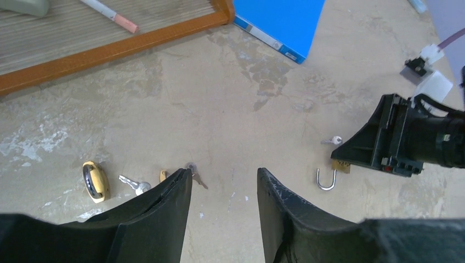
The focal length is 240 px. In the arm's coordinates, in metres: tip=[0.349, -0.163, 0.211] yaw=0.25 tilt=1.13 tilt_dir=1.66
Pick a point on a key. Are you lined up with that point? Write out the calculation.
Key: pixel (137, 186)
Going straight down, the gripper lands at: (185, 187)
Offset right in the image: about -0.062 m
Offset up in the image: about 0.001 m
Image right, in the arm's axes = (cos(yaw), sin(yaw)) = (cos(0.25), sin(0.25)) = (0.969, 0.247)
Image up, in the arm's axes = (-sin(yaw), cos(yaw)) = (-0.247, 0.969)
Move = offset right * image right + offset up * image up = -0.062 * (0.969, 0.247) + 0.001 * (-0.247, 0.969) = (-0.060, -0.014) m
Target = tip + move = (0.349, -0.163) + (-0.060, -0.014) = (0.289, -0.177) m
Length of the move = sqrt((-0.060)^2 + (-0.014)^2) = 0.062 m
Lined up (within 0.02 m)? 0.062 >= 0.02, so no
